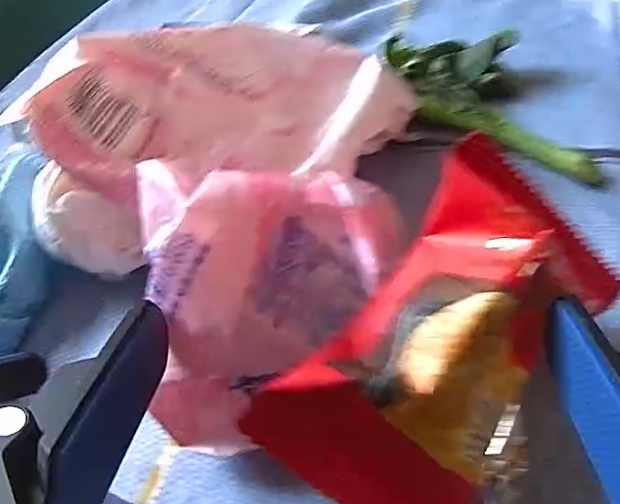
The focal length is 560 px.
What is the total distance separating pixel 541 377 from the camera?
0.145 m

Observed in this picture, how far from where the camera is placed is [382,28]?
0.929 ft

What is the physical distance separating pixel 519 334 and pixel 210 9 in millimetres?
324

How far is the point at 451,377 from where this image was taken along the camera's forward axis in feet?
0.327

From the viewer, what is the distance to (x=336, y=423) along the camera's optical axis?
98 mm

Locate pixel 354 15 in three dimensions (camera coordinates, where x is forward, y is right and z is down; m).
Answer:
(0.293, 0.024, -0.131)

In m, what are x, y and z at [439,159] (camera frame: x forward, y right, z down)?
(0.207, 0.049, -0.035)

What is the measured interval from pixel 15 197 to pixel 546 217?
0.633ft

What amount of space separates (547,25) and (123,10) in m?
0.307

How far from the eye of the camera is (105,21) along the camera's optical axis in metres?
0.385

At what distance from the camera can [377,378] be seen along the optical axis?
0.101 m

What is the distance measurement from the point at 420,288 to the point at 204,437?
68 millimetres

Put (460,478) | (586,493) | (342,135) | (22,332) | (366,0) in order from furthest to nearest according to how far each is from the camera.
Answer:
(366,0), (22,332), (342,135), (586,493), (460,478)

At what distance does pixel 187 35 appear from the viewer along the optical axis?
0.176 meters

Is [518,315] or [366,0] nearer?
[518,315]

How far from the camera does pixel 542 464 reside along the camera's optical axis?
0.131 meters

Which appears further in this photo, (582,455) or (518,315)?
(582,455)

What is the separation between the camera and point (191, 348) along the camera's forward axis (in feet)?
0.412

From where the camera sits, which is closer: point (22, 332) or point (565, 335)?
point (565, 335)

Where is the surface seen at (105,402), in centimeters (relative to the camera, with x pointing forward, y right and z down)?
(9.0, -3.5, 2.7)

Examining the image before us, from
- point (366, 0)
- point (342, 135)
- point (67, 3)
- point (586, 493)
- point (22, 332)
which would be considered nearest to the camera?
point (586, 493)

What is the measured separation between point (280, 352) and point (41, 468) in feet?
0.216

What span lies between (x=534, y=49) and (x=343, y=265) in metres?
0.174
